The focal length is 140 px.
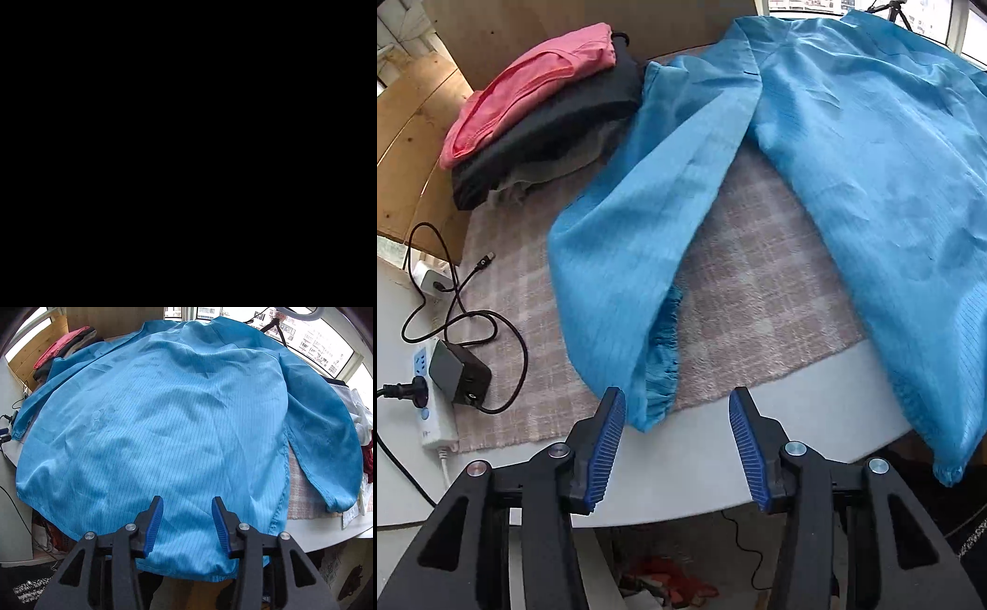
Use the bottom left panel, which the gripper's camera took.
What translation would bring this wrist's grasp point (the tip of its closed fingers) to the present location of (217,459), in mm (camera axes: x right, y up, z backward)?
(39, 39, -56)

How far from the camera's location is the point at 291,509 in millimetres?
188

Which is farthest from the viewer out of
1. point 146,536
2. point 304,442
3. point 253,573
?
point 304,442

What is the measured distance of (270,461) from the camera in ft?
0.58

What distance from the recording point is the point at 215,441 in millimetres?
195

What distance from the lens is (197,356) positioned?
10.41 inches

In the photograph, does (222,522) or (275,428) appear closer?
(222,522)

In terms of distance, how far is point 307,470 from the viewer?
0.21m

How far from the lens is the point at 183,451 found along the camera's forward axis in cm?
19.0

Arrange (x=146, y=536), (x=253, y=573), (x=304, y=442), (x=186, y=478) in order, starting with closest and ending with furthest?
(x=253, y=573), (x=146, y=536), (x=186, y=478), (x=304, y=442)

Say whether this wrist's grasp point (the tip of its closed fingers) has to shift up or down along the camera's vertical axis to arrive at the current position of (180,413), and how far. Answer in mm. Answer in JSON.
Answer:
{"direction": "up", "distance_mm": 111}

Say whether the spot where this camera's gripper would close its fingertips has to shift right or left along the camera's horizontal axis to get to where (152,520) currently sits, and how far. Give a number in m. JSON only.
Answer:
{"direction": "left", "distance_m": 0.025}

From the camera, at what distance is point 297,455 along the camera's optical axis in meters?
0.22

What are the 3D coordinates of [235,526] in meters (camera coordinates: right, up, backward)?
(0.030, -0.041, -0.080)

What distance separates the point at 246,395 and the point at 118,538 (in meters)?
0.26

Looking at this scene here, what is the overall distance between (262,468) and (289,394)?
24.5 centimetres

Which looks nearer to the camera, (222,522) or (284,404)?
(222,522)

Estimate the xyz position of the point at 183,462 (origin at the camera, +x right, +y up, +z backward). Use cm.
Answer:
(-0.5, -0.2, -18.4)

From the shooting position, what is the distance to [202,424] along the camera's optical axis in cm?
20.5

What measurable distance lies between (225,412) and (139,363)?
26.3 cm

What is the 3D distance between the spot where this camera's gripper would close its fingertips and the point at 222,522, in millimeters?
48

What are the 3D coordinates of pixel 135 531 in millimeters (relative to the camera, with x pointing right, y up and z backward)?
(-30, -40, -71)

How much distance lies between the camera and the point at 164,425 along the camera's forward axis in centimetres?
20.6

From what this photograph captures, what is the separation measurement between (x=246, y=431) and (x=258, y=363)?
0.671 ft

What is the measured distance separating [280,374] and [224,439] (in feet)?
0.78

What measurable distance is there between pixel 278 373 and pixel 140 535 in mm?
379

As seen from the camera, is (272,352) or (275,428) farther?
(272,352)
